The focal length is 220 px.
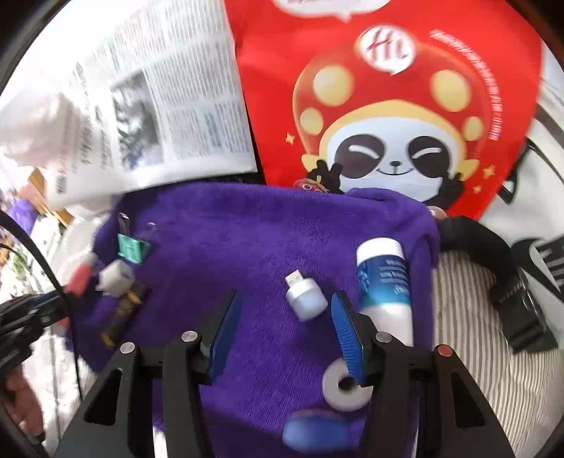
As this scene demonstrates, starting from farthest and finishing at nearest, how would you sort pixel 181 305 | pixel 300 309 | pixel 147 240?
pixel 147 240 > pixel 181 305 > pixel 300 309

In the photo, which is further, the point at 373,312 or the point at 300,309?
the point at 300,309

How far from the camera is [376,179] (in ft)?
0.512

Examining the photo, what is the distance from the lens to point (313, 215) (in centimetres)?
17.9

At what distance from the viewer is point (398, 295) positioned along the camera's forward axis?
0.117 metres

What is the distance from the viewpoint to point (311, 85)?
0.116 metres

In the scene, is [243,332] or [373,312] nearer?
[373,312]

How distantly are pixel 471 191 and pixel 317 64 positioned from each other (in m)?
0.161

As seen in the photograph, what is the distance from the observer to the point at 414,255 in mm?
137

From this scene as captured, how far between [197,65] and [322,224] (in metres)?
0.168

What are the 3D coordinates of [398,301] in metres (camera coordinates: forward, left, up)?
(0.115, -0.067, -0.037)

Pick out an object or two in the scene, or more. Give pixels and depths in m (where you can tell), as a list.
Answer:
- blue-lidded jar (314, 432)
- small white USB plug (305, 294): 0.138 m

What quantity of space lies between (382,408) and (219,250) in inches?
7.01

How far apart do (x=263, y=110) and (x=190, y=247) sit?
0.461 feet

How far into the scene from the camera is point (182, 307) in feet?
0.537

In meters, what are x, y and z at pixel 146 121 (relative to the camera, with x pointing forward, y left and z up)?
(0.156, 0.136, 0.116)

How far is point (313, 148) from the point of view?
6.08 inches

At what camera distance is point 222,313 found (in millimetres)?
90
